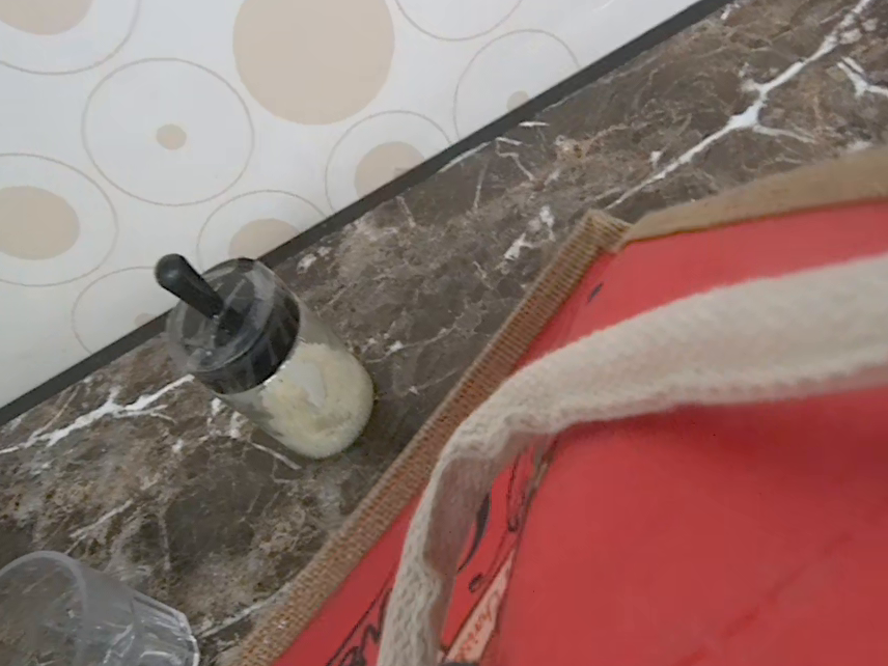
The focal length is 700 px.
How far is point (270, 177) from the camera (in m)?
0.509
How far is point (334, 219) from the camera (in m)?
0.542
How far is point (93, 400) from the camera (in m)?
0.503
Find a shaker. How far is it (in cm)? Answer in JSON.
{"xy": [259, 351], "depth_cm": 33.5}
